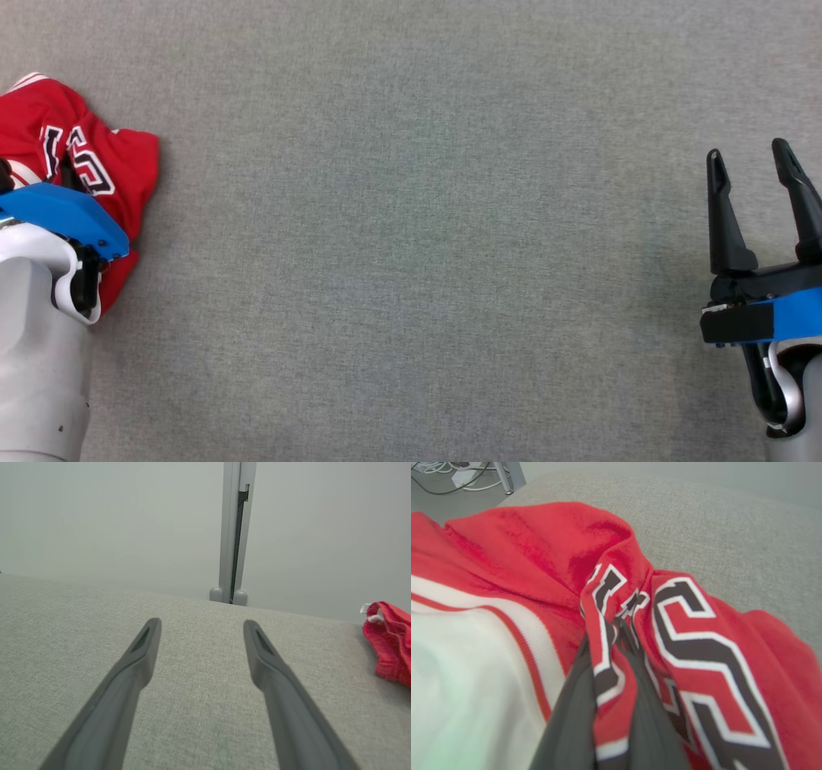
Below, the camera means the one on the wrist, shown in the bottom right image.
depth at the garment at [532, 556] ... 12.8 centimetres
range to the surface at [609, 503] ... 18.4 centimetres
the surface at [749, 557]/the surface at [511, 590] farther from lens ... the surface at [749, 557]
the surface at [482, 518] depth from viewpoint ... 13.3 centimetres
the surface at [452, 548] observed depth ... 13.4 centimetres
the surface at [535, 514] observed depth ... 12.7 centimetres
